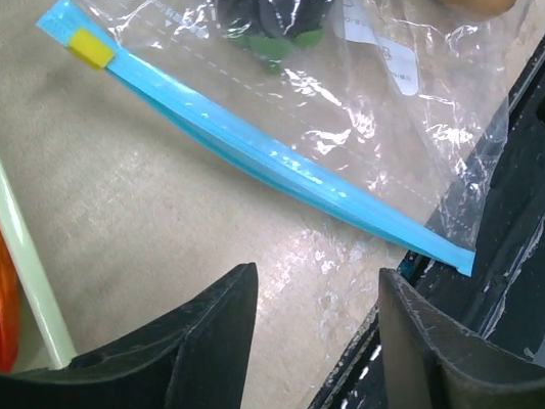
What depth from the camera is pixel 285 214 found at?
247 millimetres

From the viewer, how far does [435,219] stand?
0.911ft

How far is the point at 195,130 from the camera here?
0.202 m

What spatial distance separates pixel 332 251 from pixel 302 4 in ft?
0.435

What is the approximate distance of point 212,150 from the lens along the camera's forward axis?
217mm

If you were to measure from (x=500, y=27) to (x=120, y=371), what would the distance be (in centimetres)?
36.4

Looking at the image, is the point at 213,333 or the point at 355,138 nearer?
the point at 213,333

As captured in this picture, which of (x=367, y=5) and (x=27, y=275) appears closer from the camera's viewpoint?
(x=27, y=275)

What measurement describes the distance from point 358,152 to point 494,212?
0.375ft

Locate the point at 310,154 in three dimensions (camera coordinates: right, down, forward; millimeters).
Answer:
(23, -29, 255)

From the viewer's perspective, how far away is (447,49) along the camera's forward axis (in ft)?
0.986

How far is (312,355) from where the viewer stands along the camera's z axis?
0.797ft

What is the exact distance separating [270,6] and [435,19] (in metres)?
0.148

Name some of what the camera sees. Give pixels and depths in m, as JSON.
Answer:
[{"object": "table", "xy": [135, 231], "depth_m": 0.221}]

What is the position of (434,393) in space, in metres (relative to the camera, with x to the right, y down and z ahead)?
(0.023, 0.027, 0.060)

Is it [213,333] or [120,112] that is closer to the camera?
[213,333]

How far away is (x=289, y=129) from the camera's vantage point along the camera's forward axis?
9.97 inches

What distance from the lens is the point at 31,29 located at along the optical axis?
8.52 inches
